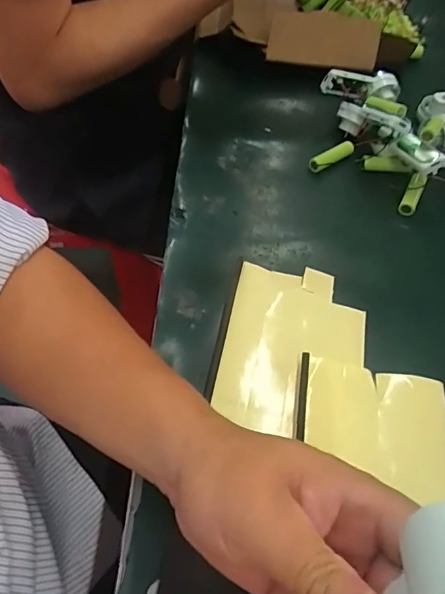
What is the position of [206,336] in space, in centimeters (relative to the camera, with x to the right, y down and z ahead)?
(-1.2, 3.0, 37.4)

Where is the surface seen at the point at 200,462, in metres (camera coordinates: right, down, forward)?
(-0.010, 0.074, 0.222)

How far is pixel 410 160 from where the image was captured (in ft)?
1.489

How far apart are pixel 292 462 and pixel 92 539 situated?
285 millimetres

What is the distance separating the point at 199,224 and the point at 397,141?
20.7 cm

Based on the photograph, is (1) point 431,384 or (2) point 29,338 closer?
(2) point 29,338

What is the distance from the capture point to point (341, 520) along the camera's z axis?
0.202 metres

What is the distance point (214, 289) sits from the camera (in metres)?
0.398

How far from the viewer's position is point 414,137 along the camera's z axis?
0.470 m

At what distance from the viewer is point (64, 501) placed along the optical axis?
426mm

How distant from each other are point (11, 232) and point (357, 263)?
0.285 metres

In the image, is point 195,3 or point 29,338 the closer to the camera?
point 29,338

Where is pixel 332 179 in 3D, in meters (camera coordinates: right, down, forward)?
(0.109, -0.116, 0.489)

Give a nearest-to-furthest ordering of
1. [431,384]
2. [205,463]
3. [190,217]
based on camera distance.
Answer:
[205,463], [431,384], [190,217]

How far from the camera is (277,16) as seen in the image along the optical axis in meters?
0.639

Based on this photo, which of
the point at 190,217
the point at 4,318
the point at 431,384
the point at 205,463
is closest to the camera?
the point at 205,463

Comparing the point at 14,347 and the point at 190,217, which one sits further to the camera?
the point at 190,217

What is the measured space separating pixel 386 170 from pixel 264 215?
13.7 centimetres

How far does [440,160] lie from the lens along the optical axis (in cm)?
43.7

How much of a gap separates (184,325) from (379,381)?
14.9cm

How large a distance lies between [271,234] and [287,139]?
133mm

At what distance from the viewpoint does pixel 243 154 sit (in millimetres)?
488

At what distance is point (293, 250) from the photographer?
0.429m
